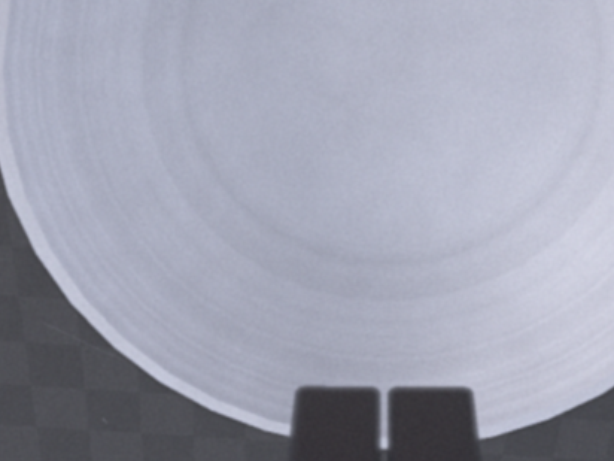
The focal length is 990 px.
the spot at pixel column 367, row 393/the spot at pixel column 322, row 79 farther from lens	the spot at pixel column 322, row 79
depth excess of the spot at pixel column 151, row 440 over the spot at pixel column 215, row 405	5 centimeters
est. distance the bowl at column 395, row 133 to the spot at pixel column 367, row 393	11 centimeters
depth at the spot at pixel column 513, row 354	21 centimeters
camera-to-bowl at column 395, row 133 distance	21 centimeters
estimated depth of the spot at pixel column 465, row 179	21 centimeters
depth reading for the spot at pixel column 400, row 257	22 centimeters
